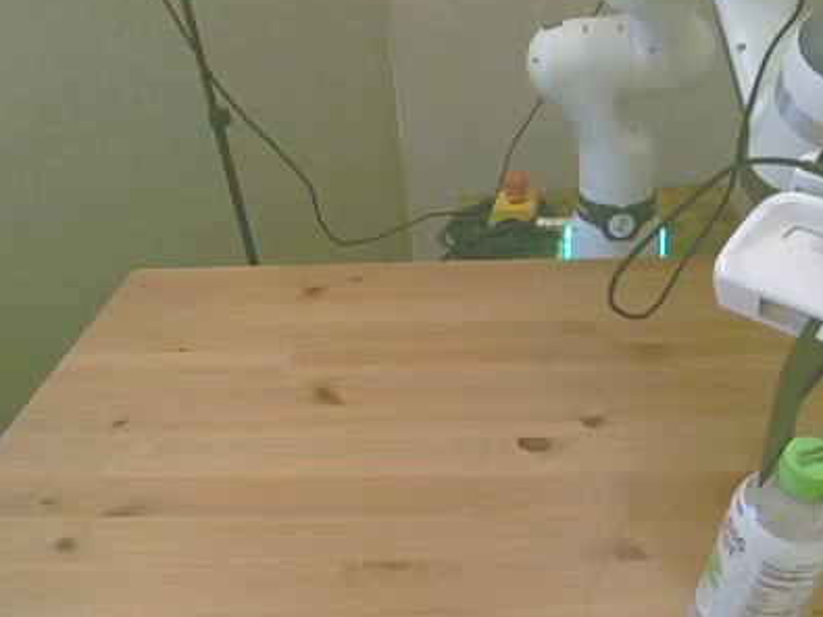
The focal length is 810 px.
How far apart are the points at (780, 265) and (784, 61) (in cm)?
14.4
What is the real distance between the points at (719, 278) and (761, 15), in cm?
28.5
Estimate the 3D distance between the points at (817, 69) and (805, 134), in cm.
4.6
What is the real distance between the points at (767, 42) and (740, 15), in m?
0.032
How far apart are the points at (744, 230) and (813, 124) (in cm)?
9.1
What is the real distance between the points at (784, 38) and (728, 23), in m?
0.047
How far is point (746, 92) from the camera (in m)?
0.648
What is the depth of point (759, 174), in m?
0.595
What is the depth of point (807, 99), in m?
0.512
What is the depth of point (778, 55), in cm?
64.6
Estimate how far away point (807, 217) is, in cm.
49.2
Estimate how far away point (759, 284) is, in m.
0.478
